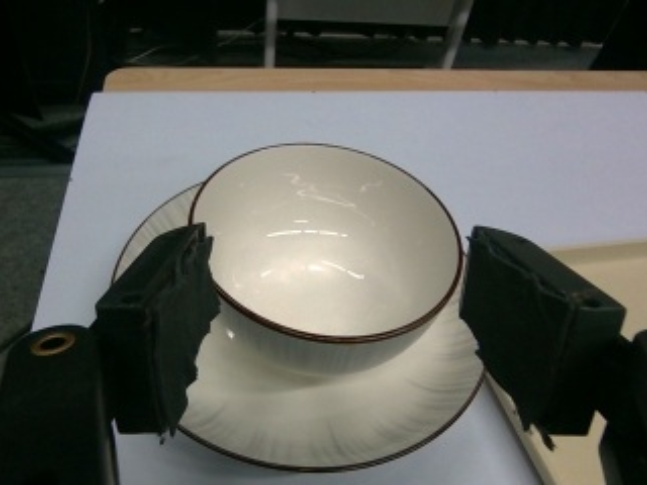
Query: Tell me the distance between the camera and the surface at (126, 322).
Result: approximately 0.067 meters
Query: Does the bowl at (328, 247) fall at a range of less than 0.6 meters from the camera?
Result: yes
